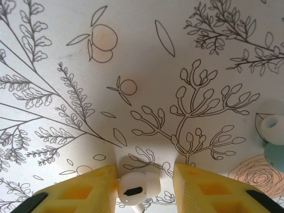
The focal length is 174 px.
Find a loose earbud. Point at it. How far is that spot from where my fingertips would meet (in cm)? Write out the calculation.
Where the fingertips would meet: at (145, 172), depth ≈ 9.3 cm
Loose earbud: at (134, 188), depth ≈ 8.4 cm
Ahead = object depth − fingertip depth = 8.4 − 9.3 = -0.9 cm
Right of the fingertips ≈ -0.5 cm
Down from the fingertips ≈ 0.5 cm
Straight-line distance = √(ahead² + right² + down²) = √((-0.9)² + (-0.5)² + 0.5²) = 1.1 cm
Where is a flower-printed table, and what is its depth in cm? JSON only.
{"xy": [66, 53], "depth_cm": 6.4}
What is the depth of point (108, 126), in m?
0.08
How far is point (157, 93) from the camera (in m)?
0.07
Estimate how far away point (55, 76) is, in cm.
6.8
